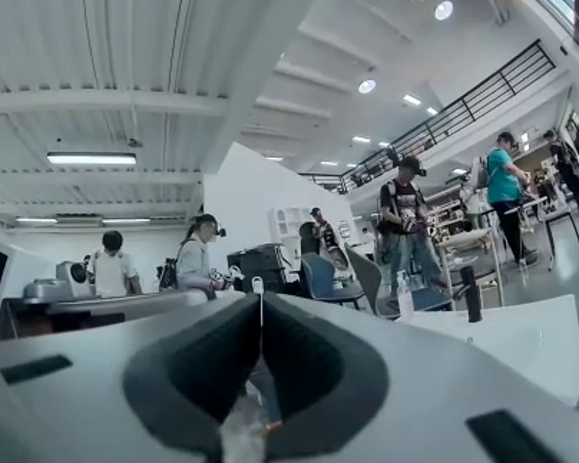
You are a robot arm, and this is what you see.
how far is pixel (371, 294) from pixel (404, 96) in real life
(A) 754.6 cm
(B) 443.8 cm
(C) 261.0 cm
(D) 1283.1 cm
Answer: A
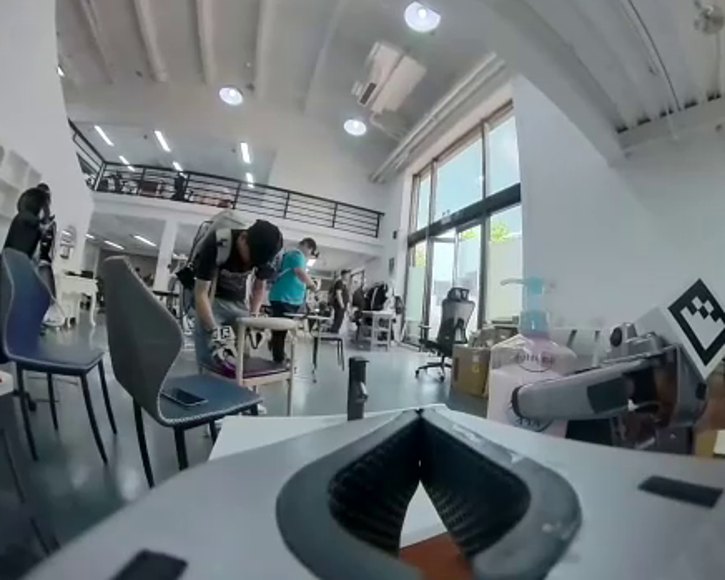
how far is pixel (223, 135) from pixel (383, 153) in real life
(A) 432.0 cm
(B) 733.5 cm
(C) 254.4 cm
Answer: A
